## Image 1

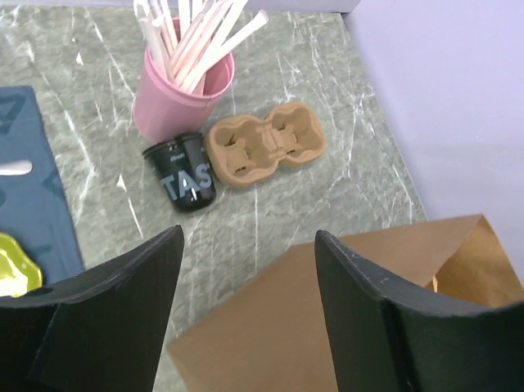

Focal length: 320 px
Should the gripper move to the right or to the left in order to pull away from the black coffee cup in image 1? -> right
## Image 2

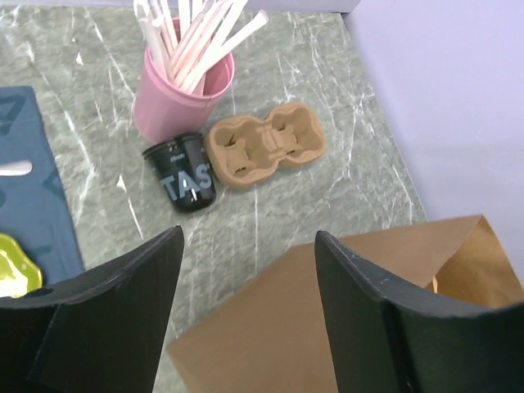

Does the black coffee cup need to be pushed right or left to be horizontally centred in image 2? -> right
